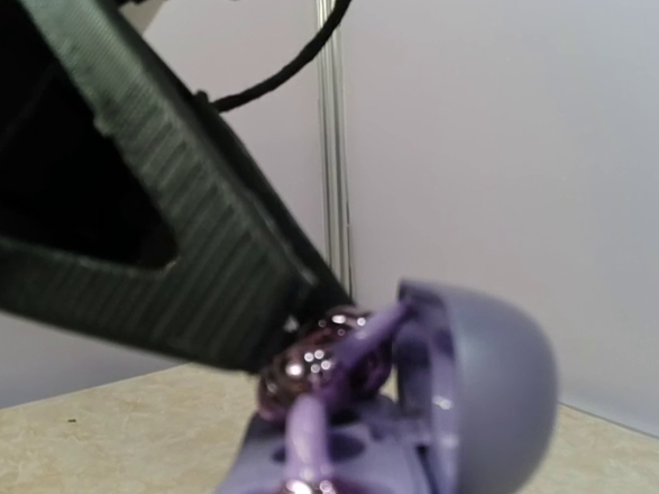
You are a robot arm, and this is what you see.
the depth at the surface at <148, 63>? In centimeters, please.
The depth is 8cm.

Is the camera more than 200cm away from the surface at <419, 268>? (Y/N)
N

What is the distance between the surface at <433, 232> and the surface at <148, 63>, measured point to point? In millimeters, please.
Close to 775mm.

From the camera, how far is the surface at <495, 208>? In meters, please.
Roughly 0.73m.

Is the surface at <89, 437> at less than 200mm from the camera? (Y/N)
N

